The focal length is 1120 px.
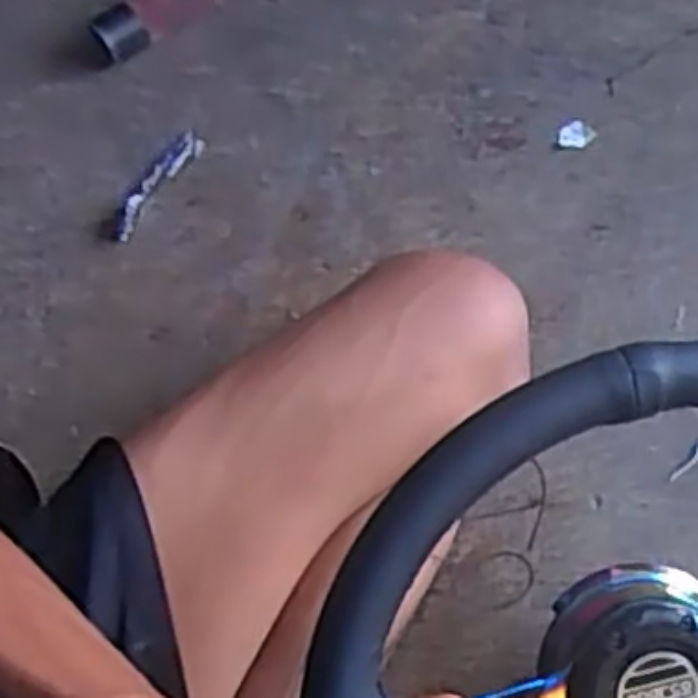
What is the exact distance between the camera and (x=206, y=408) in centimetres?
56.6

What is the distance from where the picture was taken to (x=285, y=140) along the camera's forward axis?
0.805 metres

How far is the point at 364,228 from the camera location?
0.763 m

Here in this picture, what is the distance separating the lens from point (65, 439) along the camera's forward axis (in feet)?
2.374

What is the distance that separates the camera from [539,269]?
0.721 meters

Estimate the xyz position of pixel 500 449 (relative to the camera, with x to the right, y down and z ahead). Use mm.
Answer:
(62, 41, 453)

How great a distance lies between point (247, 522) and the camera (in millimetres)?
555

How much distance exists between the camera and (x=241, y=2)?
86.2 cm

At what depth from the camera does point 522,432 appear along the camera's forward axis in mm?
453

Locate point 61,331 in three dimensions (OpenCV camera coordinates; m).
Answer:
(-0.179, -0.007, 0.767)

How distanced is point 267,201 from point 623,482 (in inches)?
12.07

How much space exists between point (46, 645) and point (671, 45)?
24.48 inches

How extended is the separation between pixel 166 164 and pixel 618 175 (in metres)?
0.302

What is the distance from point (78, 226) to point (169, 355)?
0.119 metres

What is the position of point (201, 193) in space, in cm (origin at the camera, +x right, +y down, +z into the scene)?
(-9.3, -9.9, 79.1)

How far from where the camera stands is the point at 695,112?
77.9 cm

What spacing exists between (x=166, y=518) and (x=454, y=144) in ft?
1.182
